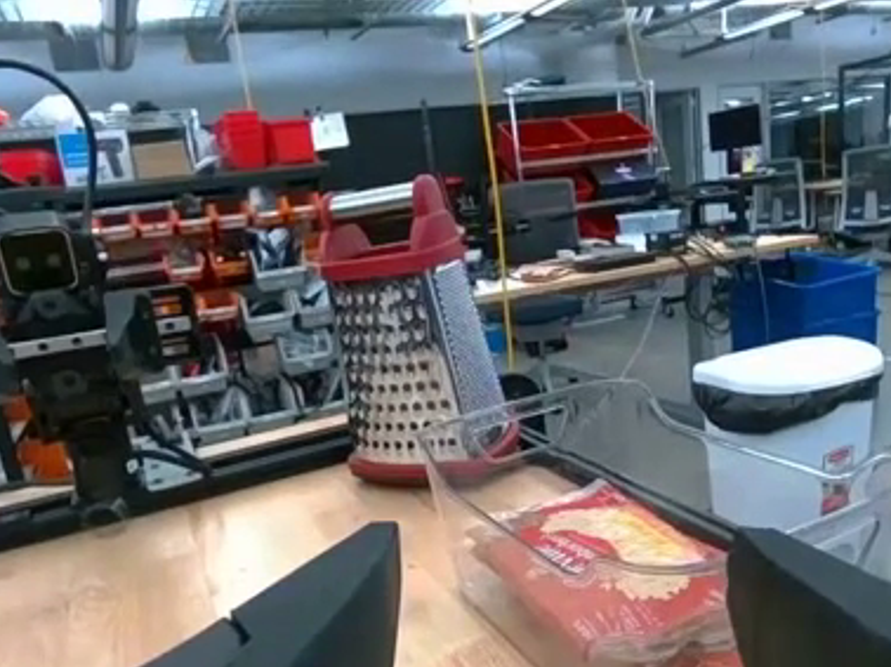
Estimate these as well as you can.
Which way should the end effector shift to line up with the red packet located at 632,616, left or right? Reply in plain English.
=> Relative to my fingers, the red packet located at 632,616 is on my right.
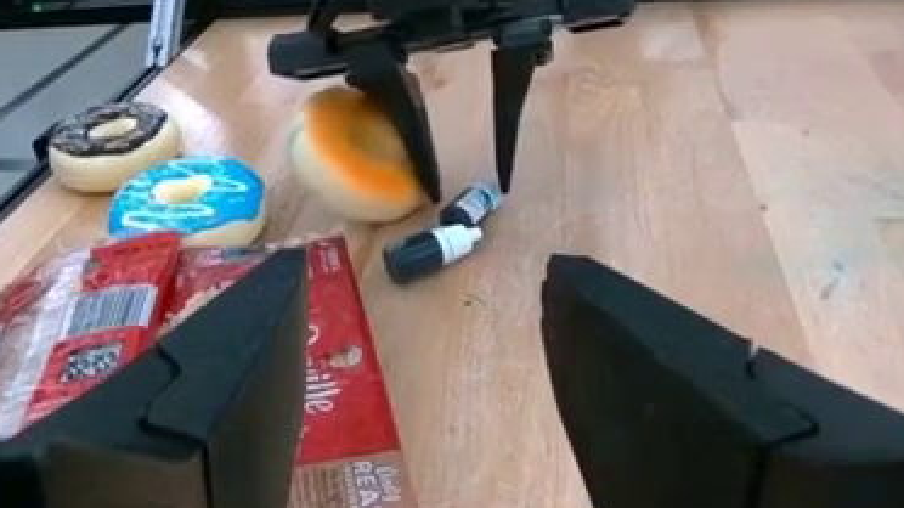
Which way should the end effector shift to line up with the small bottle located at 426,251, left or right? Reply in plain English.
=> Relative to my fingers, the small bottle located at 426,251 is on my right.
